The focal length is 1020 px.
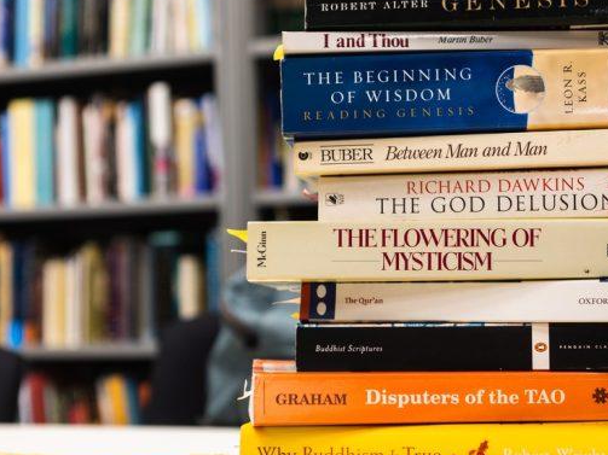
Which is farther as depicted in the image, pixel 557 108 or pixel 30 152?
pixel 30 152

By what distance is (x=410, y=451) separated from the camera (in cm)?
63

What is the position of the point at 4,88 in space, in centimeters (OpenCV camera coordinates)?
(-85, -39, 298)

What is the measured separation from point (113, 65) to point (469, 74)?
2.08 meters

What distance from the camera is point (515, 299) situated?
645 millimetres

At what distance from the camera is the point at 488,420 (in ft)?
2.07

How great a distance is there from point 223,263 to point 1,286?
2.38 feet

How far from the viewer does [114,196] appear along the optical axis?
270cm

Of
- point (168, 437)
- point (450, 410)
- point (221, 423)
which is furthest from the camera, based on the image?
point (221, 423)

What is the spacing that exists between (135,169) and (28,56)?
0.45m

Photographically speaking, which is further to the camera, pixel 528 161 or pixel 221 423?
pixel 221 423

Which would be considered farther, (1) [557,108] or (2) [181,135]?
(2) [181,135]

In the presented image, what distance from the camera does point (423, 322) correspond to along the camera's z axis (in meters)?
0.66

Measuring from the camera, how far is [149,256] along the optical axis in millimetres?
2677

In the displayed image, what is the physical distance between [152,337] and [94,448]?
4.75 ft

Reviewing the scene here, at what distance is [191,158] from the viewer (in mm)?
2605

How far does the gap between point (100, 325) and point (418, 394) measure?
2.16 m

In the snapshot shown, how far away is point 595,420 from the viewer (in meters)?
0.62

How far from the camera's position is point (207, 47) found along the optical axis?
8.46 feet

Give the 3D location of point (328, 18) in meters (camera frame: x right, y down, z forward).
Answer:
(0.02, -0.14, 0.68)

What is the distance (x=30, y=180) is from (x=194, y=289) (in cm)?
54

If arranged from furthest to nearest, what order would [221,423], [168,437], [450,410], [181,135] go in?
[181,135] → [221,423] → [168,437] → [450,410]

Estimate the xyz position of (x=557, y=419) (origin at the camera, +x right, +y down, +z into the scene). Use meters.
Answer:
(0.16, 0.12, 0.62)
